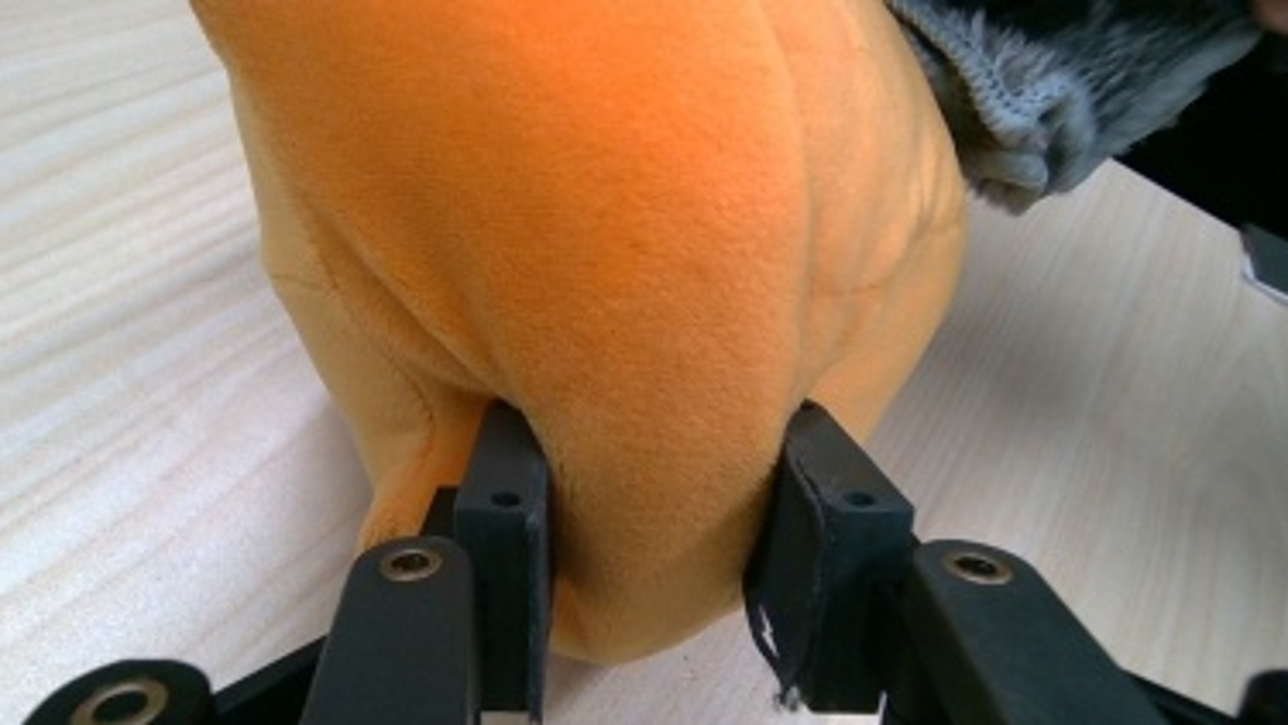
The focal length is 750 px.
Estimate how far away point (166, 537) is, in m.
0.136
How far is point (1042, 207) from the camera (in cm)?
30.3
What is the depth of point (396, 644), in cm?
6.0
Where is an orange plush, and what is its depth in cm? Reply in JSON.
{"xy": [613, 197], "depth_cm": 7.3}
